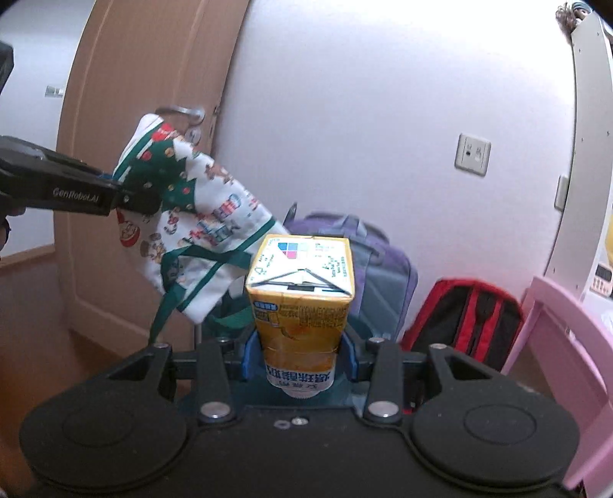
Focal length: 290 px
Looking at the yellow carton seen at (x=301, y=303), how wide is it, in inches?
1.5 in
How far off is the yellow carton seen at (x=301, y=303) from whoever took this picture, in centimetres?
10.5 cm
